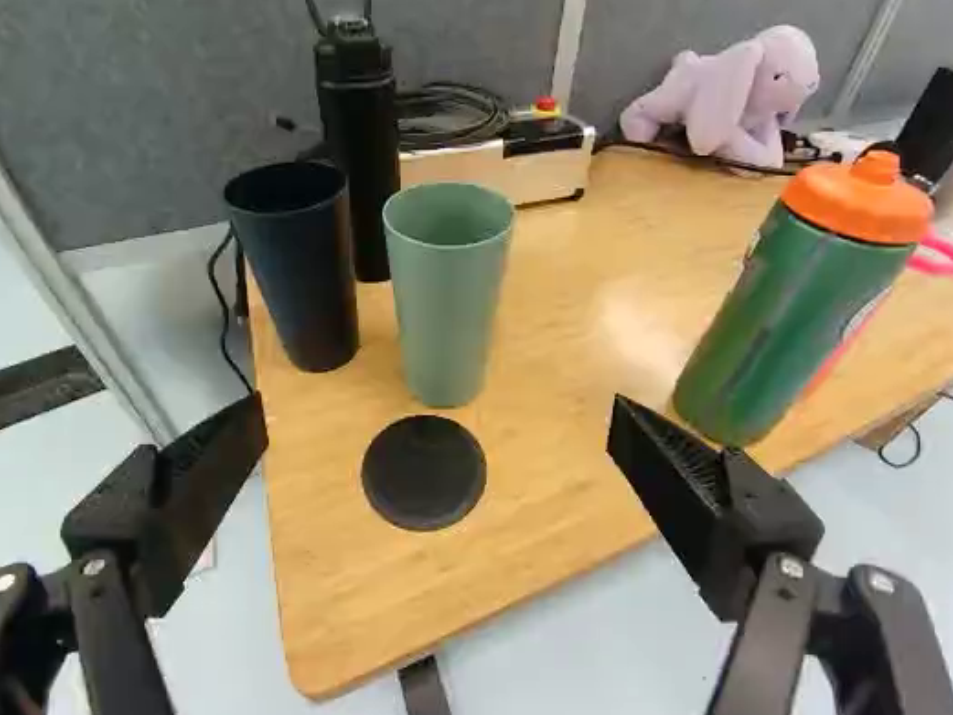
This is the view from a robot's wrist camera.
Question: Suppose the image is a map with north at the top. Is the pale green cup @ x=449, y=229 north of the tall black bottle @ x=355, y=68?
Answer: no

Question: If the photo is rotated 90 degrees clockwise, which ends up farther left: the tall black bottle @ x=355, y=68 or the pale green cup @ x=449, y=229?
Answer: the pale green cup

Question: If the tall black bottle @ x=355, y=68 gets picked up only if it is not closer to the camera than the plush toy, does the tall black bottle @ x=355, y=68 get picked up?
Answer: no

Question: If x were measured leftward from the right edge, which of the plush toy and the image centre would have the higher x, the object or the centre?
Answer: the centre

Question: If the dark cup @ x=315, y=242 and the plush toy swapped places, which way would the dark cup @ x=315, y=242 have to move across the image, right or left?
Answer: right

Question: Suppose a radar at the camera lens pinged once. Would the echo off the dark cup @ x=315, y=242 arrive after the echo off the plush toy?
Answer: no

